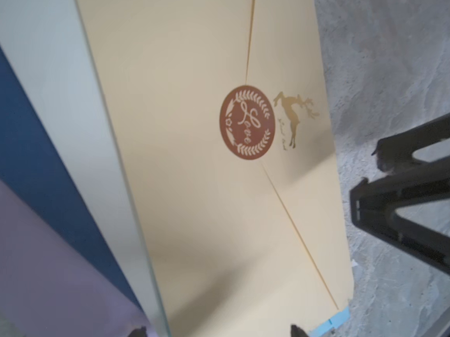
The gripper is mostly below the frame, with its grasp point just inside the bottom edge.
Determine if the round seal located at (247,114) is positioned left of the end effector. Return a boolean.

false

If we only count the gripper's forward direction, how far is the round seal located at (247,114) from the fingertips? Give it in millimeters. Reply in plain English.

Along where the gripper points, the separation between its tips and the round seal located at (247,114) is 63 mm.

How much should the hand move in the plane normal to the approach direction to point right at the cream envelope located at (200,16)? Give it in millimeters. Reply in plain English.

To line the gripper up with the cream envelope located at (200,16) in its own frame, it should move 9 mm left and 98 mm up.

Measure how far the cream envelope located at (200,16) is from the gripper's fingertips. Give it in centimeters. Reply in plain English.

The gap from the gripper tips to the cream envelope located at (200,16) is around 11.8 cm.

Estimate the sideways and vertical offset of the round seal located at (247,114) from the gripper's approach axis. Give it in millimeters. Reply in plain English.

The in-plane displacement from the gripper axis to the round seal located at (247,114) amounts to 12 mm right and 61 mm up.

